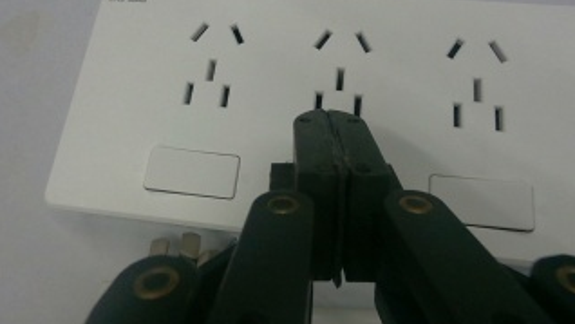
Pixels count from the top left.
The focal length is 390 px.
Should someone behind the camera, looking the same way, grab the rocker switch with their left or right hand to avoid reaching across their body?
Left
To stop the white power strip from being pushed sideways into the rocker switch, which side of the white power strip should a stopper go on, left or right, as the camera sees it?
Left
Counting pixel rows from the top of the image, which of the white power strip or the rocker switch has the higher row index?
The rocker switch
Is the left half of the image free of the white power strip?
Yes
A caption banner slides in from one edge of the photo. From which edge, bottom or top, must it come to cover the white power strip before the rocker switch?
Top
